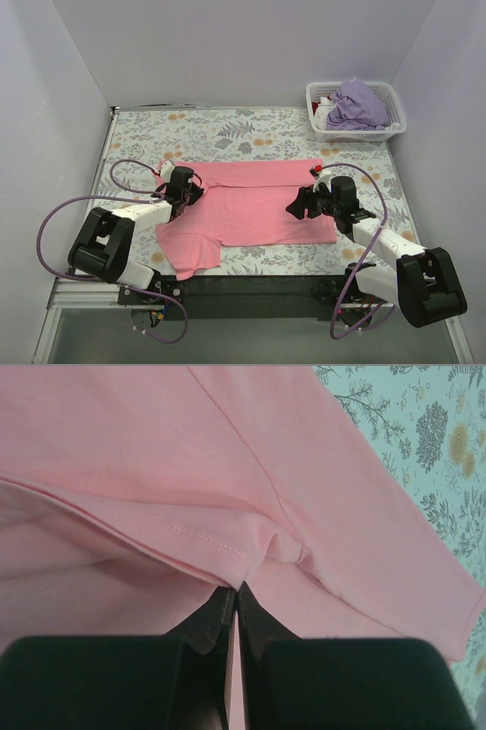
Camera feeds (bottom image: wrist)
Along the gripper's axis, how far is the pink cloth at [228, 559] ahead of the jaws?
11 millimetres.
